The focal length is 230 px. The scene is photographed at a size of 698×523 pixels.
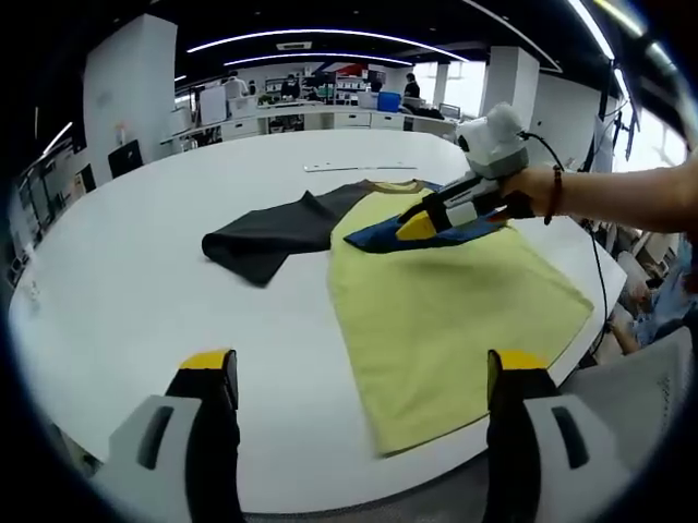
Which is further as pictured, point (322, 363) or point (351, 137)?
point (351, 137)

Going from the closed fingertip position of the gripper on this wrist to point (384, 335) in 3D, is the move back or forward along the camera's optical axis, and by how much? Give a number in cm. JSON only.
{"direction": "forward", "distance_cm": 7.7}

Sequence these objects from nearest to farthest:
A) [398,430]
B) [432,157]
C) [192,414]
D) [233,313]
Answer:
[192,414], [398,430], [233,313], [432,157]

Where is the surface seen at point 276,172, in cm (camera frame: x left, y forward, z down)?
(19.8, 50.0, -19.8)

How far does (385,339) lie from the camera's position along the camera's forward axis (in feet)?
0.65

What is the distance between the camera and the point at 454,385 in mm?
162

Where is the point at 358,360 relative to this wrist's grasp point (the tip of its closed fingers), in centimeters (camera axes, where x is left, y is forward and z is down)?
(-0.2, 5.7, 3.8)

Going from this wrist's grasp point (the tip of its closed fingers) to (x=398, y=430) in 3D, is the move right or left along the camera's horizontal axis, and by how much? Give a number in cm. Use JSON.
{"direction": "right", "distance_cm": 3.2}

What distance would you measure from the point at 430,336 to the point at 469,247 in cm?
17.1

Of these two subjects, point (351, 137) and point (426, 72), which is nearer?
point (351, 137)

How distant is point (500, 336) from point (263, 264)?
0.28 m

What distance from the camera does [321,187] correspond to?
43.3 cm

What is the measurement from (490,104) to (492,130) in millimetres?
4964

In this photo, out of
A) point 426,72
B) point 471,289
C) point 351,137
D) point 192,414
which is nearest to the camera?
point 192,414

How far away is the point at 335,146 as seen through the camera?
2.317 ft

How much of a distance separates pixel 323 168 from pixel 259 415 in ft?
1.69

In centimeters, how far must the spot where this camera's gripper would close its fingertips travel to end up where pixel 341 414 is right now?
7.2

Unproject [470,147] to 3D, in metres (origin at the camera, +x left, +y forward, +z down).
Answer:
(-0.121, 0.210, -0.118)

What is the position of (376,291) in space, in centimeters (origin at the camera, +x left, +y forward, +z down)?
(-1.8, 24.1, 3.8)

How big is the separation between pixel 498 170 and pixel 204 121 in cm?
252.6

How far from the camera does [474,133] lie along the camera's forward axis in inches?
7.71

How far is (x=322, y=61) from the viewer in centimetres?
472.8

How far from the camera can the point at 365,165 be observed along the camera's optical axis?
0.56 meters

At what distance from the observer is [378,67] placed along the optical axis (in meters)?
5.06

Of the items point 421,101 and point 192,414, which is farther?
point 421,101

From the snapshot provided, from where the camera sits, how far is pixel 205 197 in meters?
0.40

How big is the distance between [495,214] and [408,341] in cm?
19.0
